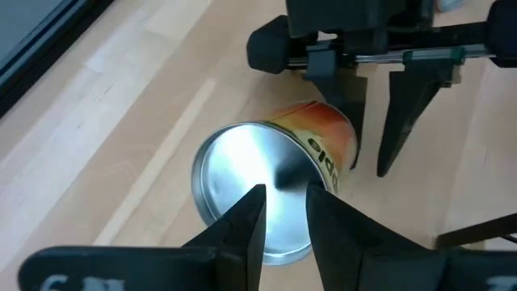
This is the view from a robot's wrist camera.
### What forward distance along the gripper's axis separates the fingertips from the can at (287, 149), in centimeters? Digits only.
1.7

